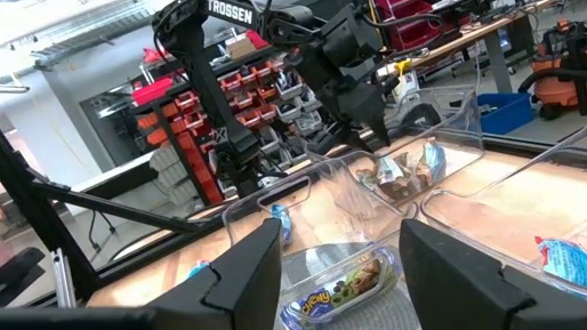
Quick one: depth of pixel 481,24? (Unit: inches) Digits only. 105.0
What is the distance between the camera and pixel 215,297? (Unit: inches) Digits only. 2.4
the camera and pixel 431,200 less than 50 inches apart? Yes
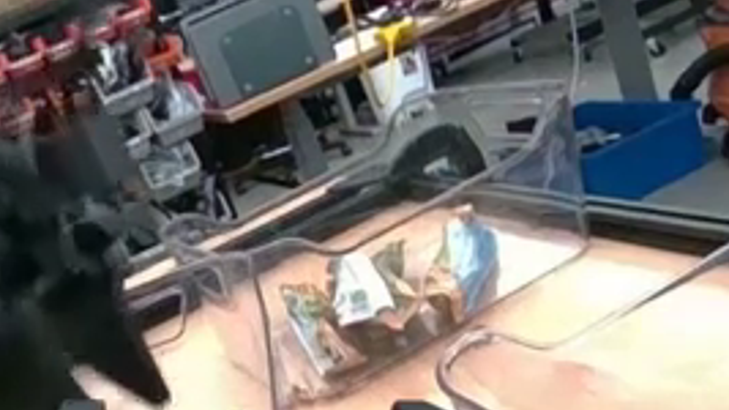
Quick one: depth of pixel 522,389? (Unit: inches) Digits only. 18.8
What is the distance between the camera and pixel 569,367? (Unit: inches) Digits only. 19.1
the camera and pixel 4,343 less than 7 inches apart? No
